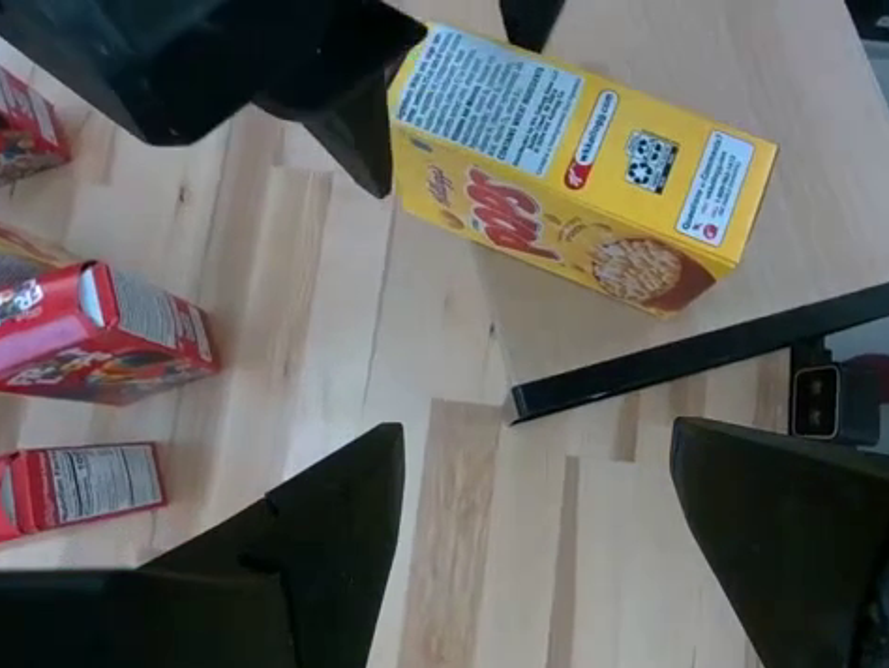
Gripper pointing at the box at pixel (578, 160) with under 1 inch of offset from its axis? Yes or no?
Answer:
no
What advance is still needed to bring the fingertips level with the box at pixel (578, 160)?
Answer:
10.3 centimeters
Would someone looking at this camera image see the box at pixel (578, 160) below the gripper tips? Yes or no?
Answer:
no
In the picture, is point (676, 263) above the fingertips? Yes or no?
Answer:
yes
